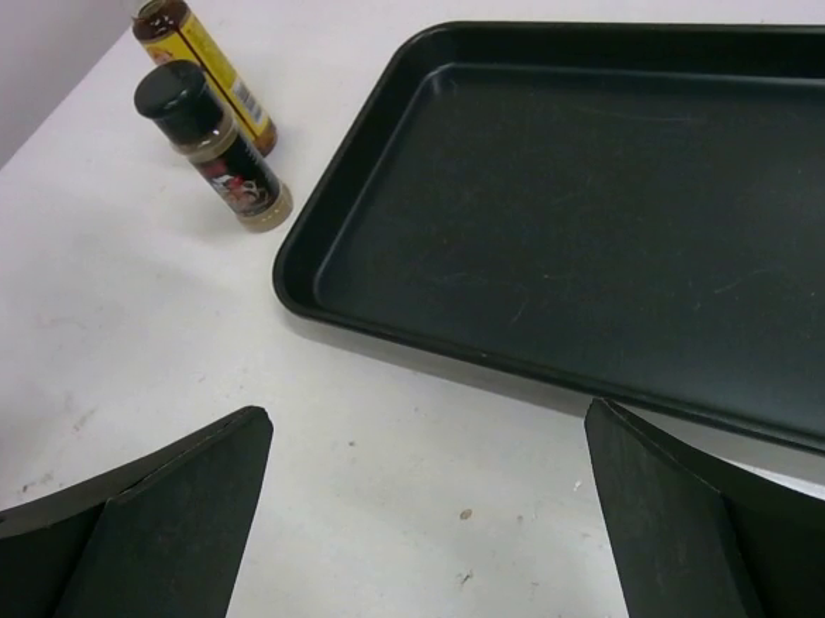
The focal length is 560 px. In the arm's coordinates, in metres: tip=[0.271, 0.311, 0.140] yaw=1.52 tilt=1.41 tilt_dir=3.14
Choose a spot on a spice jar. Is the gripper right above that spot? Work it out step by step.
Spice jar: pixel (175, 98)
Going straight down, the gripper lands at: (507, 516)
Gap right in the picture ≈ -0.141 m
Gap up in the picture ≈ 0.196 m
Picture right, in the arm's axes = (cos(yaw), sin(yaw)) = (cos(1.52), sin(1.52)) = (0.051, 0.999)
Picture up, in the arm's axes = (-sin(yaw), cos(yaw)) = (-0.999, 0.051)
Move = gap right * picture right + gap up * picture up = -0.141 * (0.051, 0.999) + 0.196 * (-0.999, 0.051) = (-0.203, -0.131) m
Goal = tip + move = (0.271, 0.311) + (-0.203, -0.131) = (0.068, 0.180) m
Distance to move = sqrt((-0.203)^2 + (-0.131)^2) = 0.242 m
Lined up (within 0.02 m)? 0.242 >= 0.02, so no
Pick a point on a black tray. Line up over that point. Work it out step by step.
Black tray: pixel (642, 215)
Going straight down, the gripper lands at: (507, 516)
Gap right in the picture ≈ 0.086 m
Gap up in the picture ≈ 0.154 m
Picture right, in the arm's axes = (cos(yaw), sin(yaw)) = (cos(1.52), sin(1.52)) = (0.051, 0.999)
Picture up, in the arm's axes = (-sin(yaw), cos(yaw)) = (-0.999, 0.051)
Move = gap right * picture right + gap up * picture up = 0.086 * (0.051, 0.999) + 0.154 * (-0.999, 0.051) = (-0.149, 0.094) m
Goal = tip + move = (0.271, 0.311) + (-0.149, 0.094) = (0.122, 0.405) m
Distance to move = sqrt((-0.149)^2 + 0.094^2) = 0.176 m
Lined up before moving (within 0.02 m)? 0.176 >= 0.02, so no
